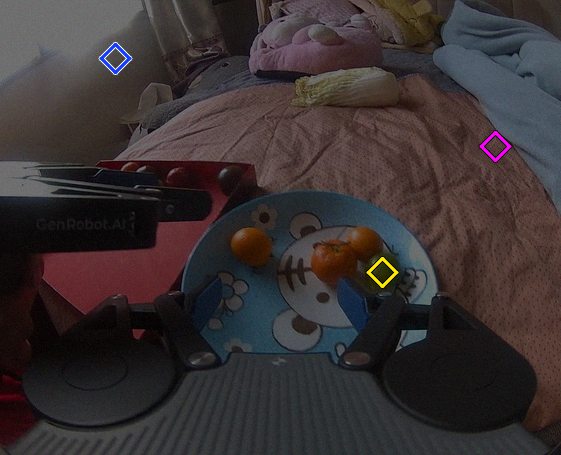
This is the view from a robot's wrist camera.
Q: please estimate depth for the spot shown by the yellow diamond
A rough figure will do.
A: Roughly 19 cm
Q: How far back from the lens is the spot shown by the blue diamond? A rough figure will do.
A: Roughly 104 cm
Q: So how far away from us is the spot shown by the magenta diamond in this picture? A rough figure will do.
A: Roughly 31 cm
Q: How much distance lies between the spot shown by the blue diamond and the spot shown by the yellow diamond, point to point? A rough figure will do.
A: Roughly 161 cm
